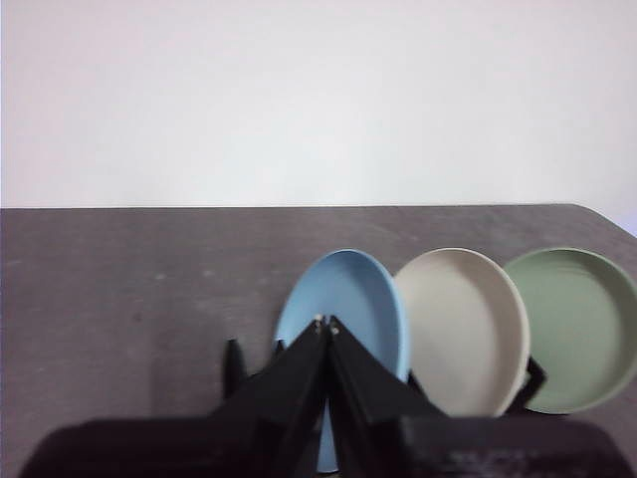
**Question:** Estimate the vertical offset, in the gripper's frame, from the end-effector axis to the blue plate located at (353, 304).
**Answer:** down by 151mm

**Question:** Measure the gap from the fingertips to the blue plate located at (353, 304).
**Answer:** 331mm

